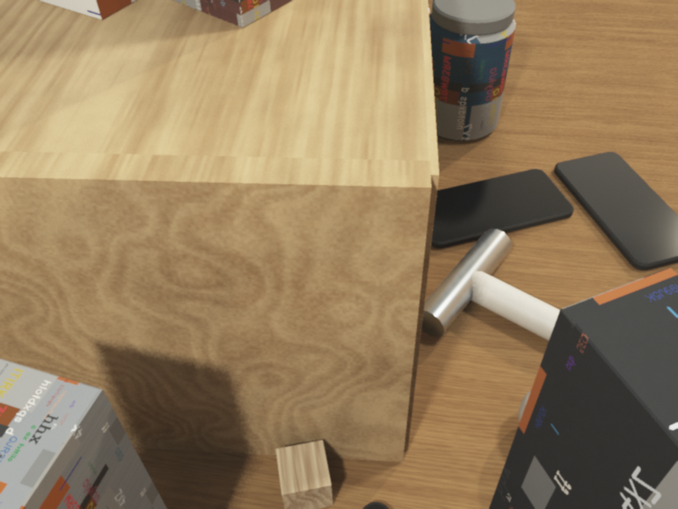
- the cube at [304, 476] camera distance (meters): 0.391
- the phone at [624, 209] distance from lens (meters): 0.581
- the point at [573, 283] distance from lens (meters): 0.532
- camera-to-jar at [469, 64] distance (meters): 0.600
- sensor-to-point at [298, 374] distance (meters): 0.359
- the point at [367, 334] z-depth (meters): 0.328
